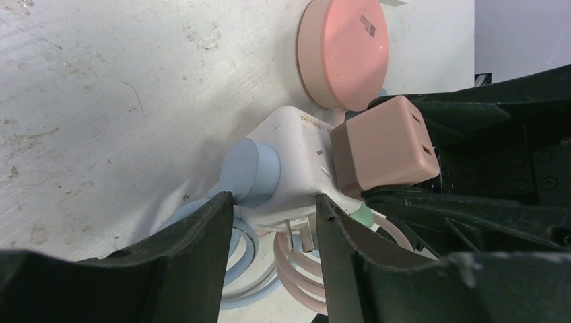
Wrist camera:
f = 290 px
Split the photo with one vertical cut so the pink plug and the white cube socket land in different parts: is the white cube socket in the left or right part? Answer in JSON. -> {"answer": "left"}
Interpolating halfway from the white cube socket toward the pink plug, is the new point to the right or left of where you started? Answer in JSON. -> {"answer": "right"}
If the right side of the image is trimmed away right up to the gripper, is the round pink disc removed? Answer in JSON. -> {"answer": "yes"}
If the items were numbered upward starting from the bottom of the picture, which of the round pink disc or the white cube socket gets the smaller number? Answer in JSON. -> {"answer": "the white cube socket"}
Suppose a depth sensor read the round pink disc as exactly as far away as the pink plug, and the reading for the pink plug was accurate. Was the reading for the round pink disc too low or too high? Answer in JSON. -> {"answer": "too low"}
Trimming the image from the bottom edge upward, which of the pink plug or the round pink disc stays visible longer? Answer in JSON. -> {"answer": "the round pink disc"}
